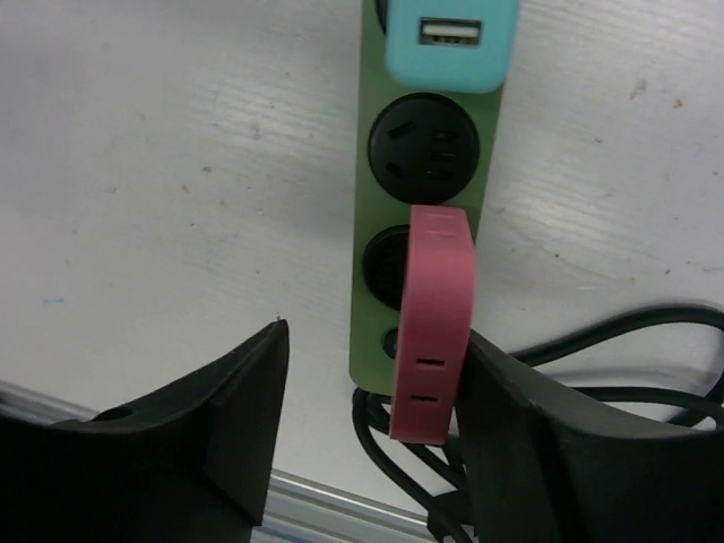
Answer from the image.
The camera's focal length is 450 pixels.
Assuming identical actual sizes, which would cover fewer pixels: the green power strip or the teal adapter?
The green power strip
If a grayscale depth render shows close things white and distant things black, which would be blacker, the teal adapter or the green power strip?
The green power strip
